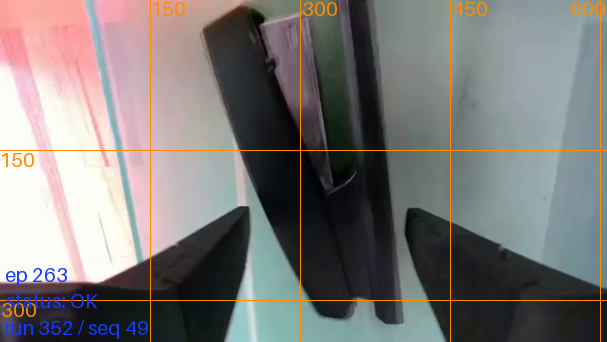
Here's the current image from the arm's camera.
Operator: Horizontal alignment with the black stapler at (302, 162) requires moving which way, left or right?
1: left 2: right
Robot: 1: left
